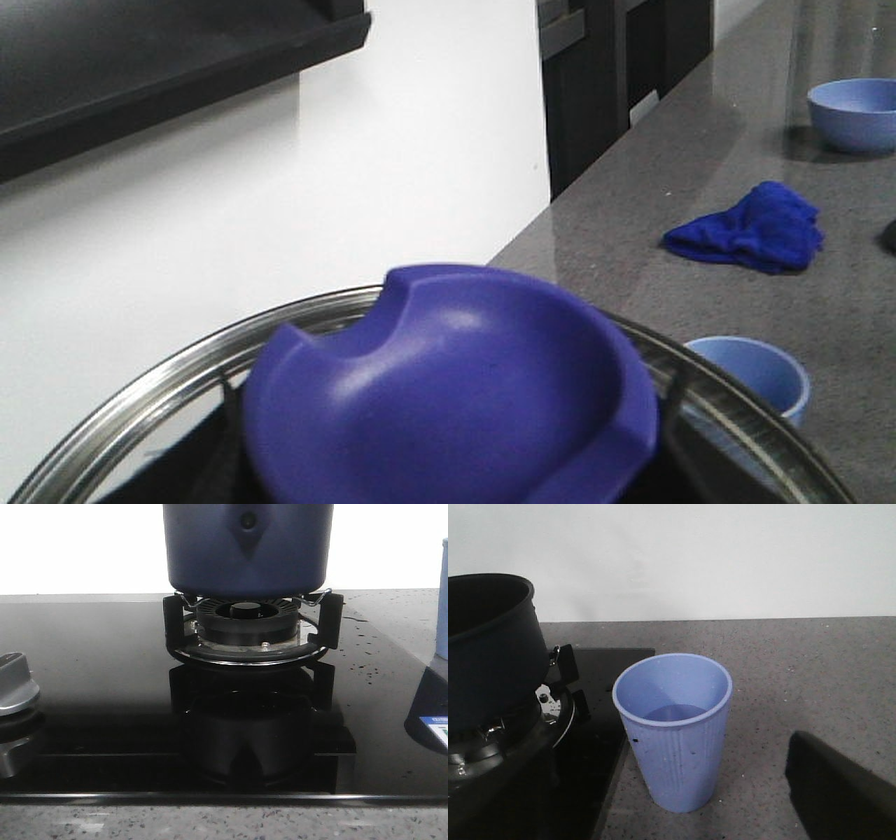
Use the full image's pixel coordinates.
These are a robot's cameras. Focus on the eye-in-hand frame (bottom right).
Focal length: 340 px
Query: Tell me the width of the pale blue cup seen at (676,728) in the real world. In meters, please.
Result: 0.073 meters.
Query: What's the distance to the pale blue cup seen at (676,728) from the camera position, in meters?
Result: 0.205 meters.
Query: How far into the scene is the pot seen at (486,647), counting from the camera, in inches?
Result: 10.0 inches.
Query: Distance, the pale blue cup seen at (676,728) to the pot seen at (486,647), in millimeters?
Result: 157 millimeters.
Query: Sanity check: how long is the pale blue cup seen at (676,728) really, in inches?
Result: 4.7 inches.
